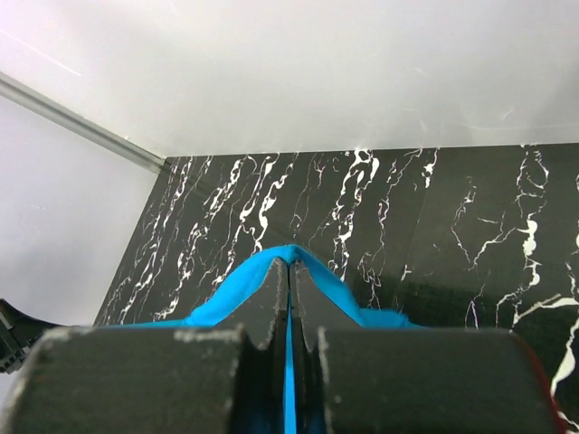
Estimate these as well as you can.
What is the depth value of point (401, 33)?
23.3 cm.

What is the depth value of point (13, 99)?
60.0 cm.

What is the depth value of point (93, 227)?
72.4 cm.

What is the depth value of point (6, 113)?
60.4 cm.

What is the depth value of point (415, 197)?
35.1 cm.

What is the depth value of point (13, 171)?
62.1 cm.

